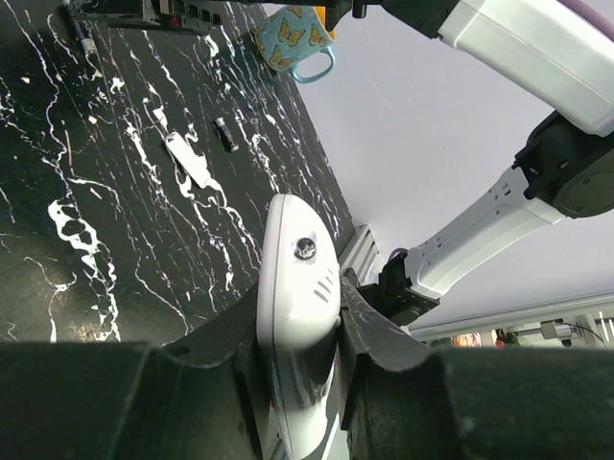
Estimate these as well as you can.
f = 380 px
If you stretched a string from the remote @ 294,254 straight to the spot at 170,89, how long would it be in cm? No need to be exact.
37 cm.
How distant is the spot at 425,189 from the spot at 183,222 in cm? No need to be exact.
58 cm.
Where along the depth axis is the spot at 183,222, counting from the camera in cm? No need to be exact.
36 cm.
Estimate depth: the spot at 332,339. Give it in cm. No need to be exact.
10 cm.
